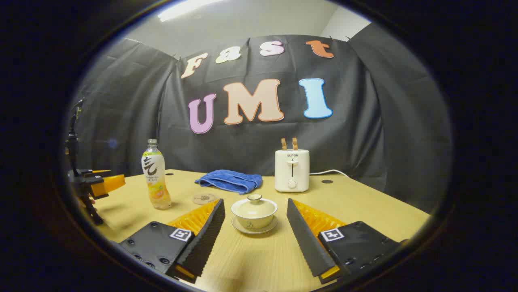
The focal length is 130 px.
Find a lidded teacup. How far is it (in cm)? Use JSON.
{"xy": [254, 213], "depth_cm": 20.8}
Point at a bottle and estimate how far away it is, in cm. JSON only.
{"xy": [155, 174], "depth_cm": 24.9}
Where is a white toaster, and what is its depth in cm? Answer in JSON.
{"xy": [291, 170], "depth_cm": 45.2}
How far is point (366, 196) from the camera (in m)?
0.309
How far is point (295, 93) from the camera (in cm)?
76.5
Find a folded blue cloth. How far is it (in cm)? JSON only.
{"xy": [230, 181], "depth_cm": 50.5}
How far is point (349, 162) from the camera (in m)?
0.638
